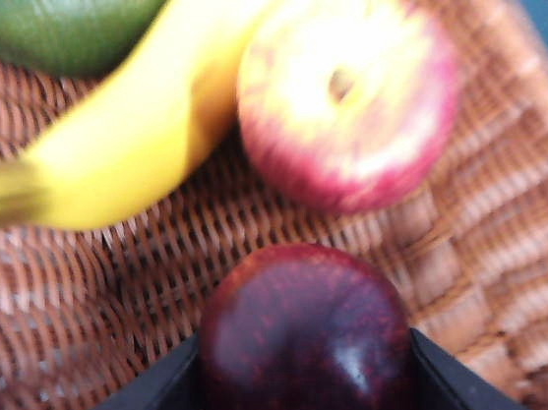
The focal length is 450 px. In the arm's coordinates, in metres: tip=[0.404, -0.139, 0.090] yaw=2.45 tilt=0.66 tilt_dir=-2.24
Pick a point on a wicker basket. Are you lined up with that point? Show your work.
Wicker basket: at (497, 246)
Spot straight below the gripper: (311, 343)
Offset right in the image ≈ 0.067 m
Offset up in the image ≈ 0.036 m
Image right, in the arm's axes = (cos(yaw), sin(yaw)) = (cos(2.45), sin(2.45)) = (-0.770, 0.638)
Image up, in the arm's axes = (-sin(yaw), cos(yaw)) = (-0.638, -0.770)
Move = offset right × image right + offset up × image up = 0.067 × (-0.770, 0.638) + 0.036 × (-0.638, -0.770) = (-0.075, 0.015) m
New position = tip + move = (0.404, -0.139) + (-0.075, 0.015) = (0.329, -0.124) m
Distance to move = √((-0.075)² + 0.015²) = 0.076 m
Lined up (within 0.02 m)? 0.076 ≥ 0.02, so no
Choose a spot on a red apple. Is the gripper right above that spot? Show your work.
Red apple: at (344, 98)
Spot straight below the gripper: (311, 343)
Offset right in the image ≈ 0.011 m
Offset up in the image ≈ 0.067 m
Image right, in the arm's axes = (cos(yaw), sin(yaw)) = (cos(2.45), sin(2.45)) = (-0.770, 0.638)
Image up, in the arm's axes = (-sin(yaw), cos(yaw)) = (-0.638, -0.770)
Move = offset right × image right + offset up × image up = 0.011 × (-0.770, 0.638) + 0.067 × (-0.638, -0.770) = (-0.051, -0.045) m
New position = tip + move = (0.404, -0.139) + (-0.051, -0.045) = (0.353, -0.184) m
Distance to move = √((-0.051)² + (-0.045)²) = 0.068 m
Lined up (within 0.02 m)? 0.068 ≥ 0.02, so no
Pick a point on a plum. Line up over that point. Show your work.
Plum: at (305, 359)
Spot straight below the gripper: (311, 343)
Offset right in the image ≈ -0.001 m
Offset up in the image ≈ -0.005 m
Image right, in the arm's axes = (cos(yaw), sin(yaw)) = (cos(2.45), sin(2.45)) = (-0.770, 0.638)
Image up, in the arm's axes = (-sin(yaw), cos(yaw)) = (-0.638, -0.770)
Move = offset right × image right + offset up × image up = -0.001 × (-0.770, 0.638) + (-0.005) × (-0.638, -0.770) = (0.004, 0.003) m
New position = tip + move = (0.404, -0.139) + (0.004, 0.003) = (0.408, -0.136) m
Distance to move = √(0.004² + 0.003²) = 0.005 m
Lined up before the move (within 0.02 m)? 0.005 < 0.02, so yes
